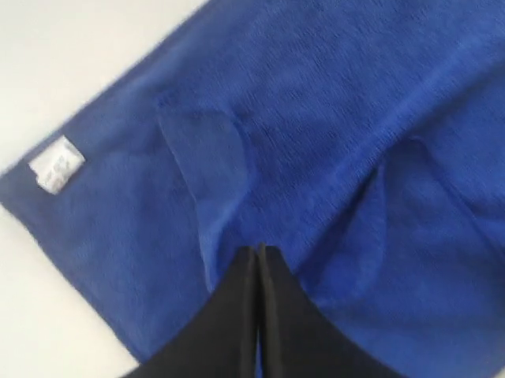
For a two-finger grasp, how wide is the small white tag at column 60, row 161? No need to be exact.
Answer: 0.02 m.
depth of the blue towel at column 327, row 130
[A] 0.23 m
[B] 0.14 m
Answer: A
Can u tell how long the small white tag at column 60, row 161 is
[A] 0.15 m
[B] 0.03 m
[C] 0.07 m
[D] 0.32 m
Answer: B
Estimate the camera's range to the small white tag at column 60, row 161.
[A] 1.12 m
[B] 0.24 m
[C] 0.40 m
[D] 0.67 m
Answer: B
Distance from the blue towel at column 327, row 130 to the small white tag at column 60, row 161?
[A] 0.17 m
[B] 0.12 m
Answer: A
